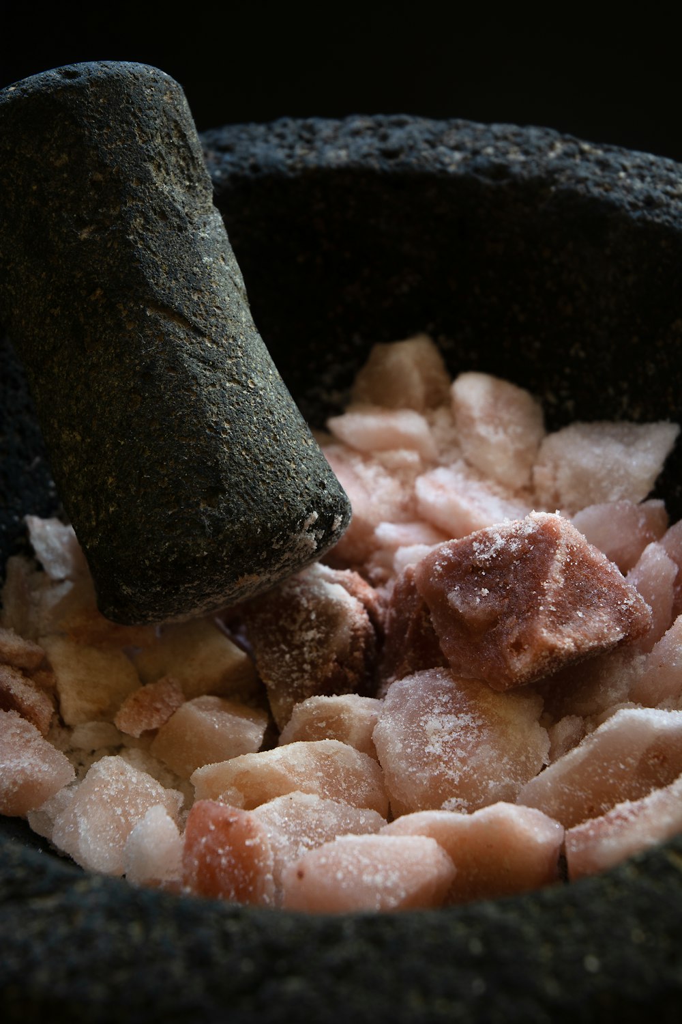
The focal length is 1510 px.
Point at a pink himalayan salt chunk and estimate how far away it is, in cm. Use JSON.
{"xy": [526, 600], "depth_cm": 23.5}
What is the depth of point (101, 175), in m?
0.244
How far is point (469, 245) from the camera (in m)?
0.303
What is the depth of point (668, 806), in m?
0.201
